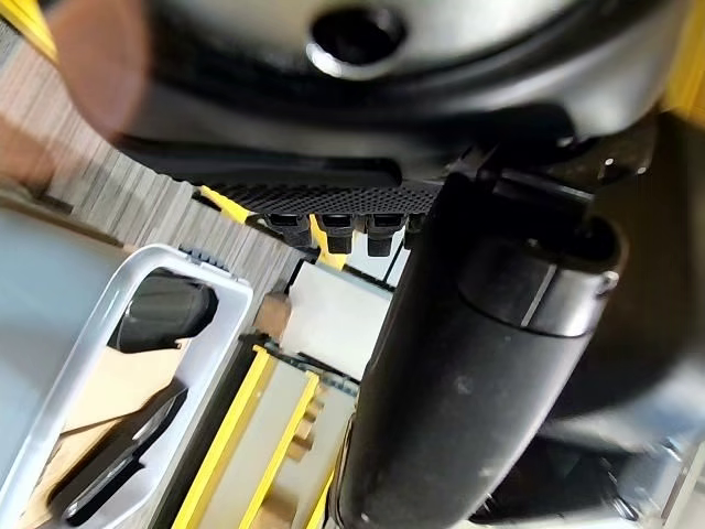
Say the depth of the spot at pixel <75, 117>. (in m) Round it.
0.67 meters
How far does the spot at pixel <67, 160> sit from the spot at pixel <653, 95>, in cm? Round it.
95 centimeters
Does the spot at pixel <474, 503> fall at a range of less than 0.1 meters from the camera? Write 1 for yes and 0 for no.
1
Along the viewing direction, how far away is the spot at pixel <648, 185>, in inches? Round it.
4 inches
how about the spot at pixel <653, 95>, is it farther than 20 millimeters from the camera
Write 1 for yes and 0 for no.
1
